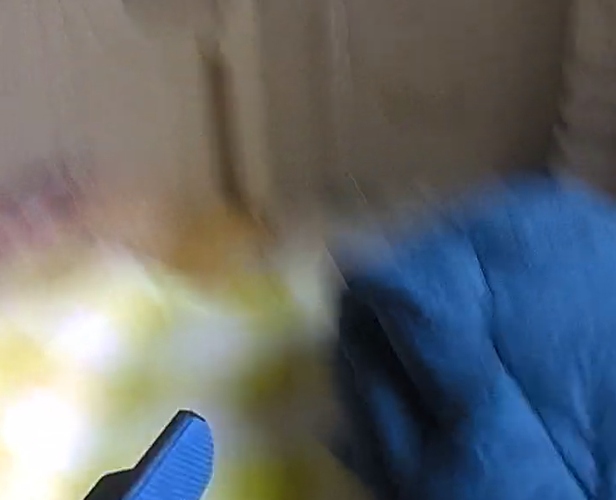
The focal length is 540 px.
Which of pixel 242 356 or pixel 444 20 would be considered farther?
pixel 444 20

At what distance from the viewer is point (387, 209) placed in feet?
3.528

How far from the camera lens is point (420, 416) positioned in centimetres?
23.9

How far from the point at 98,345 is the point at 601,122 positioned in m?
0.900

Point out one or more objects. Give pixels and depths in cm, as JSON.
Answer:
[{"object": "blue puffer jacket", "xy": [577, 414], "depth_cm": 19.4}, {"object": "yellow-and-white checked bed", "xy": [3, 440], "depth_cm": 31.7}]

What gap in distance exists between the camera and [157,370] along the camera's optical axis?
43.0 centimetres

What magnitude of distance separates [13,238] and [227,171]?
502 millimetres

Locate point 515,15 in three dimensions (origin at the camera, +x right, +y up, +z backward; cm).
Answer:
(44.2, 53.7, -106.8)

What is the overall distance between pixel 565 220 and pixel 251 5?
35.50 inches

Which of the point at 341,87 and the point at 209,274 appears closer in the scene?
the point at 209,274

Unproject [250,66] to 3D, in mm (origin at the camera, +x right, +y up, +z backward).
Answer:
(-132, 376, -1076)

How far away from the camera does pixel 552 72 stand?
1120 mm

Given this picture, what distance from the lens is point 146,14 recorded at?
104.2 centimetres

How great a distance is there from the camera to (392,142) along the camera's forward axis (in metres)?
1.188

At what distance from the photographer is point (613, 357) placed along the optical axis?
21.3cm

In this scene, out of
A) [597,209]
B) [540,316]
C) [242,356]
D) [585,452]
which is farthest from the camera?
[242,356]

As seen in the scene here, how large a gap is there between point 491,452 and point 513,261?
0.133 m

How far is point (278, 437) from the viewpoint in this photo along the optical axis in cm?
34.6
